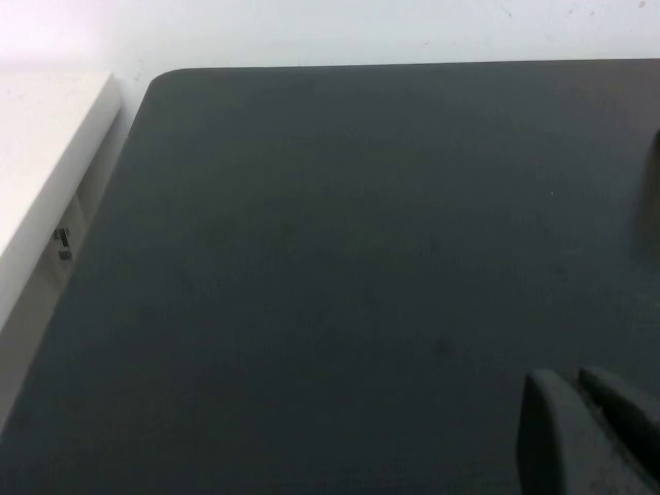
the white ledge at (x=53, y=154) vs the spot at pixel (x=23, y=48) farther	the spot at pixel (x=23, y=48)
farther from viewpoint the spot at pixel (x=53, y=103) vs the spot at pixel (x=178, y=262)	the spot at pixel (x=53, y=103)
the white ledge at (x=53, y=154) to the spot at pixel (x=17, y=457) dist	29.3 cm
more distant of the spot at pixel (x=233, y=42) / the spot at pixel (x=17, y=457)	the spot at pixel (x=233, y=42)
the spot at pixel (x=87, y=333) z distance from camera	33.6 cm
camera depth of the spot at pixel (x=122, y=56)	60.5 cm
